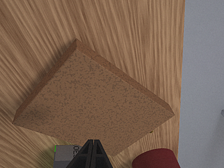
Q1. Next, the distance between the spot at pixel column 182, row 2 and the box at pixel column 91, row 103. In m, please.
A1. about 0.143m

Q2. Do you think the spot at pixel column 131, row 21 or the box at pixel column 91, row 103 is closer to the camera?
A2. the spot at pixel column 131, row 21

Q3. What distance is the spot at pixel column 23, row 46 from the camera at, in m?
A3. about 0.173m

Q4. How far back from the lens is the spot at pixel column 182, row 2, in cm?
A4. about 17.2cm

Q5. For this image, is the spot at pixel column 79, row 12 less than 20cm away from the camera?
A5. yes

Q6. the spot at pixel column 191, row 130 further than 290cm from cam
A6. no

